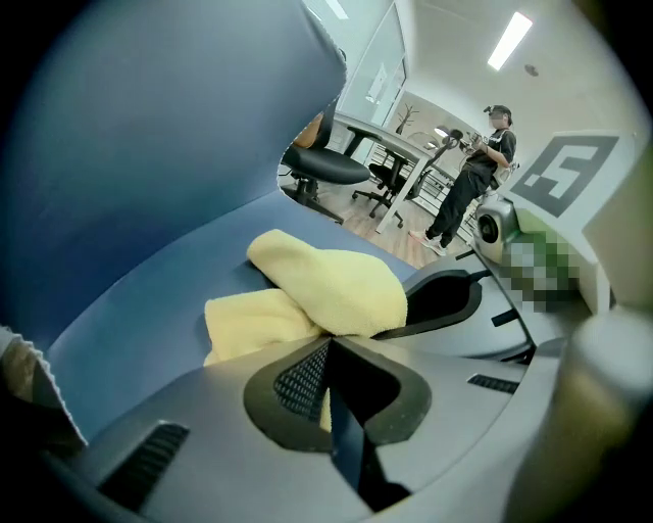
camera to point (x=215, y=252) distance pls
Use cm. 13.3 centimetres.
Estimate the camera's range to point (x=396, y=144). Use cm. 85.3 centimetres.
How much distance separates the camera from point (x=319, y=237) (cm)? 21.6 centimetres.
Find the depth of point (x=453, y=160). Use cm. 226.1 centimetres.
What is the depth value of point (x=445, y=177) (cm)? 255.1 centimetres.
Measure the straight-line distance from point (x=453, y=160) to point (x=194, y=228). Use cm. 398.8 centimetres.
